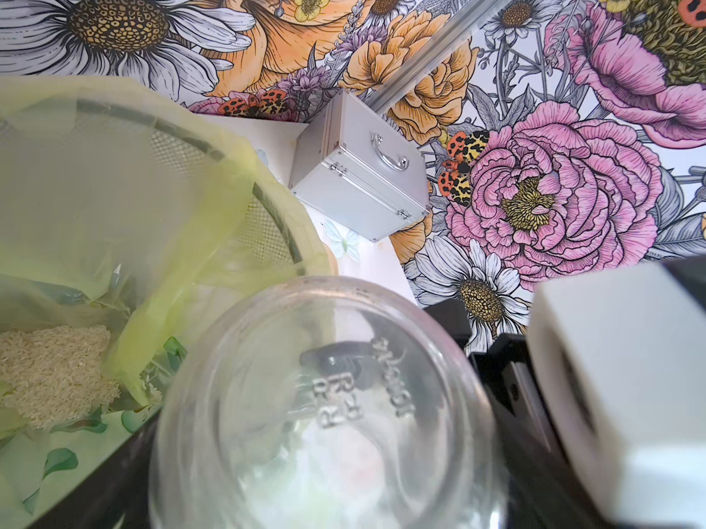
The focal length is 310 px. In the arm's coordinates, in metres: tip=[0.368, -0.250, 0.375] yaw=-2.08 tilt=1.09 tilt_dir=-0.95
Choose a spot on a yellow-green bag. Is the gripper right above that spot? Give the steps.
Yellow-green bag: pixel (40, 188)
Spot straight below the gripper: (333, 418)
Error right in the picture ~ -0.104 m
Error up in the picture ~ 0.107 m
Picture right, in the arm's axes = (cos(yaw), sin(yaw)) = (cos(-2.08), sin(-2.08)) = (-0.487, -0.873)
Picture up, in the arm's axes = (-sin(yaw), cos(yaw)) = (0.873, -0.487)
Move = error right * picture right + error up * picture up = -0.104 * (-0.487, -0.873) + 0.107 * (0.873, -0.487) = (0.144, 0.039) m
Target = tip + move = (0.368, -0.250) + (0.144, 0.039) = (0.512, -0.211) m
Distance to move = sqrt(0.144**2 + 0.039**2) = 0.149 m
Lined up (within 0.02 m)? 0.149 >= 0.02, so no
